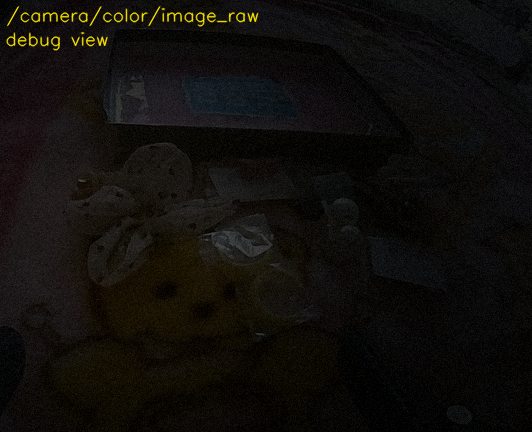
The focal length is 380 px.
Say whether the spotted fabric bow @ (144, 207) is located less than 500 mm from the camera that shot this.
Yep

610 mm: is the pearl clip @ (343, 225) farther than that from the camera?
Nope

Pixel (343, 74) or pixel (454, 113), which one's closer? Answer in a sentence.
Pixel (343, 74) sits closer.

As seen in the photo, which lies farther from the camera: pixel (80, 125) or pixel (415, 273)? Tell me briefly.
Farther: pixel (80, 125)

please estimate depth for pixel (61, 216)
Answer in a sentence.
I'd say 243 mm.

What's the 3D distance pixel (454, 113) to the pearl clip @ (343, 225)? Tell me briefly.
Roughly 444 mm in a straight line.

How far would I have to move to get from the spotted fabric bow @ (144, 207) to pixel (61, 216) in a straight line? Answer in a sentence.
I get 66 mm.

